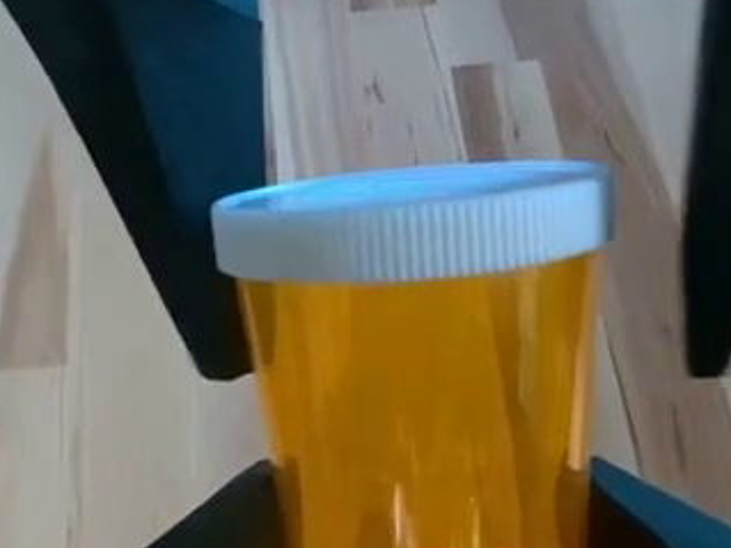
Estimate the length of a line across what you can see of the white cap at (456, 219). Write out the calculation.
Physical size ≈ 4.2 cm
Opposite edges: (216, 240), (609, 207)
Size in pixels = sqrt((609 - 216)^2 + (240 - 207)^2) = 394 px
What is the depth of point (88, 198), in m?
0.334
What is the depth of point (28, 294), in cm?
31.8
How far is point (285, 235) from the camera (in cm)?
7.6
